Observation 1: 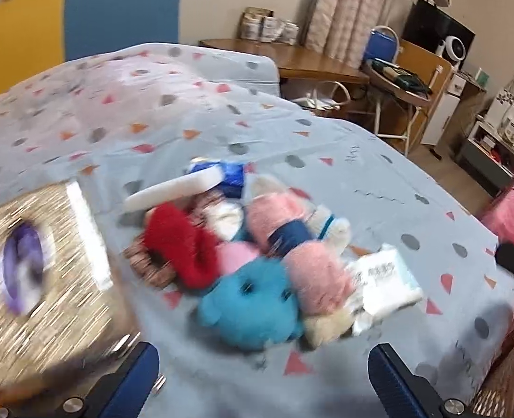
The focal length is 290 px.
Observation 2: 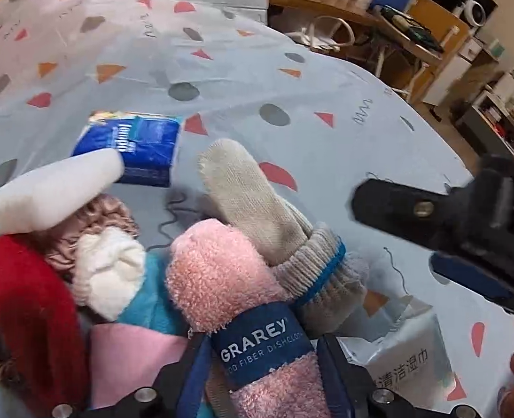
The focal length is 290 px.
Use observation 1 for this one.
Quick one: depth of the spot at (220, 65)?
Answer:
~28.6 inches
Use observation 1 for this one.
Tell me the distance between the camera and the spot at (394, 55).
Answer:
~66.2 inches
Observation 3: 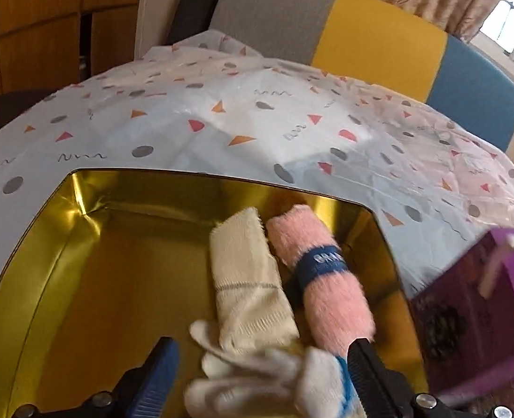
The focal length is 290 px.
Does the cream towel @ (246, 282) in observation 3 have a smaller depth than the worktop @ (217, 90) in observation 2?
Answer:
Yes
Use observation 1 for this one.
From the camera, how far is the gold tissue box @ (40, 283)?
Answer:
~5.3 inches
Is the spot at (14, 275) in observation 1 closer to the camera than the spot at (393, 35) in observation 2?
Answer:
Yes
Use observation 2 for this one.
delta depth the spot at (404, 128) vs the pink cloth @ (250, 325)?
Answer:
~10.4 inches
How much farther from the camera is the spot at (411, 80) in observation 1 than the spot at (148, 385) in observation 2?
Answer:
51.6 inches
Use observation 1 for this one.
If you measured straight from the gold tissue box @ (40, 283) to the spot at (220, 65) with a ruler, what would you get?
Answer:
~29.1 inches
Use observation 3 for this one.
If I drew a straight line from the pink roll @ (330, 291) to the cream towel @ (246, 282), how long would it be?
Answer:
~2.3 inches
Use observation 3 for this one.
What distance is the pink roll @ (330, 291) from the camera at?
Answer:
~7.3 inches
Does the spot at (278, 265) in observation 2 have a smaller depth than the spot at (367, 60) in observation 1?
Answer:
Yes
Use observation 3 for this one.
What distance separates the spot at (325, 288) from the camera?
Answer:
~7.4 inches
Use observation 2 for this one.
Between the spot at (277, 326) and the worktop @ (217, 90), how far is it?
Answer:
~10.0 inches
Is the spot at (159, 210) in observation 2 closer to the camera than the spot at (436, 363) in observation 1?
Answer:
Yes
